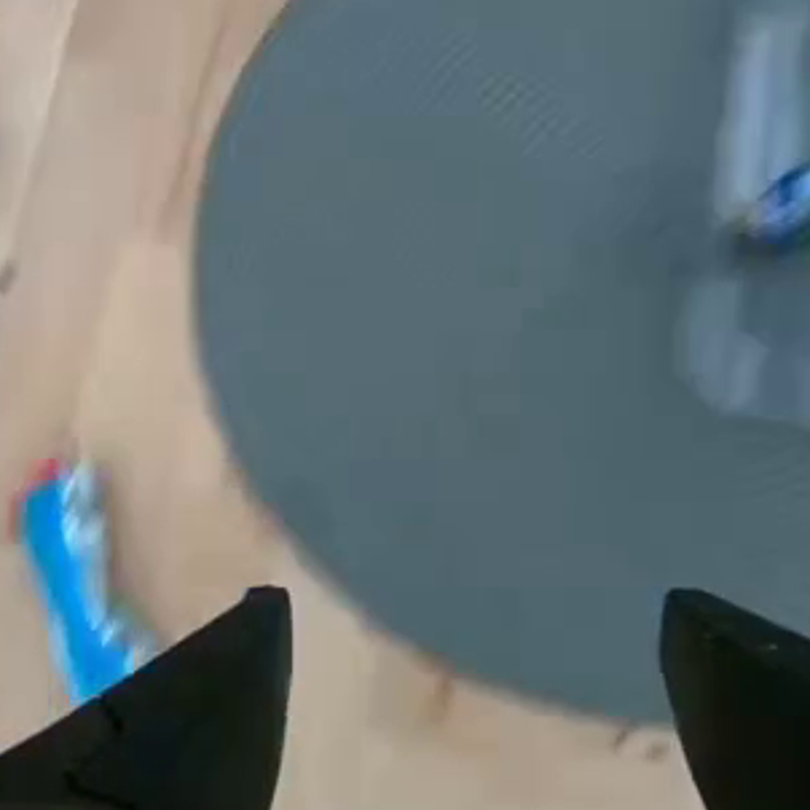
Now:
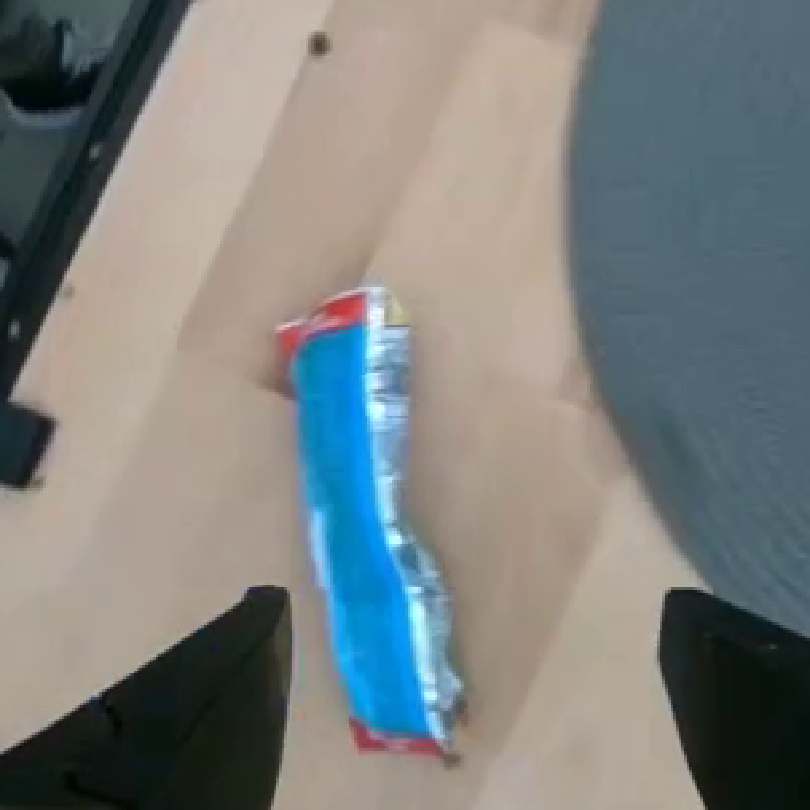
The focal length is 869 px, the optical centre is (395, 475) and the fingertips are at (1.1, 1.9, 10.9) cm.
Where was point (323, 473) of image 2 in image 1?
[49, 595]
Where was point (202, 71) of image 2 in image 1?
out of view
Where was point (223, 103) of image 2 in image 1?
out of view
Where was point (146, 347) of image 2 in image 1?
out of view
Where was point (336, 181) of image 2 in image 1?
[33, 378]
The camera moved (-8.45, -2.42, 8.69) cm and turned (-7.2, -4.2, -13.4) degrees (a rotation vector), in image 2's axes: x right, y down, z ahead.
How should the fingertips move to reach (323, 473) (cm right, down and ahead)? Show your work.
In image 1: (49, 595)
Lens distortion: small
With the camera's turn undone = (49, 595) rotated by (7.2, 4.2, 13.4) degrees = (116, 411)
Shift in x = 116 − 323 = -207 px
Pixels from centre = 116 − 395 = -279 px
Depth = (focal length × move right − pixels from centre × move ahead) ÷ shift = (869 × (-8.45) − (-279) × 8.69) ÷ (-207) = (-7343.05 − (-2424.51)) ÷ (-207) = -4918.54 ÷ (-207) = 23.8 cm
Right of the camera = (x − centre x) × depth ÷ focal length = (323 − 395) × 23.8 ÷ 869 = -2.0 cm
Down from the camera = (y − centre y) × depth ÷ focal length = (473 − 475) × 23.8 ÷ 869 = -0.1 cm
From the fingertips = (right, down, depth) − fingertips = (-2.0, -0.1, 23.8) − (1.1, 1.9, 10.9) = (-3.1, -2.0, 12.9) cm
Between the fingers? no
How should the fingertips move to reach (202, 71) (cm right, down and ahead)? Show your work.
In image 1: out of view, so can't triangulate
Depth by eye ≈ 27.3 cm
Right of the camera = (x − centre x) × depth ÷ focal length = (202 − 395) × 27.3 ÷ 869 = -6.1 cm
Down from the camera = (y − centre y) × depth ÷ focal length = (71 − 475) × 27.3 ÷ 869 = -12.7 cm
From the fingertips = (right, down, depth) − fingertips = (-6.1, -12.7, 27.3) − (1.1, 1.9, 10.9) = (-7.2, -14.6, 16.4) cm
Between the fingers? no
